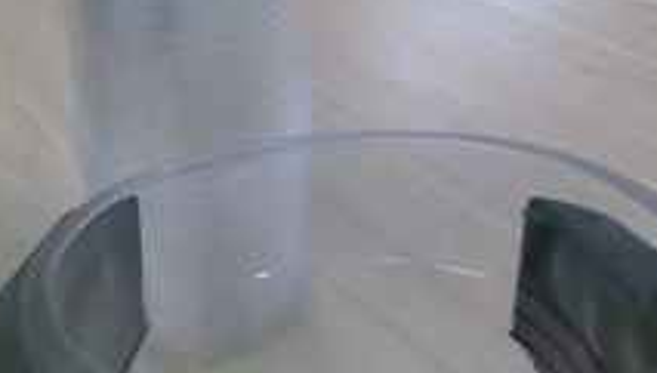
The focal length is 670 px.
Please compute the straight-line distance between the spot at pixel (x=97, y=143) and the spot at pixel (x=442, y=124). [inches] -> 7.8 in.
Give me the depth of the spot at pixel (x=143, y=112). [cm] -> 15.9 cm.
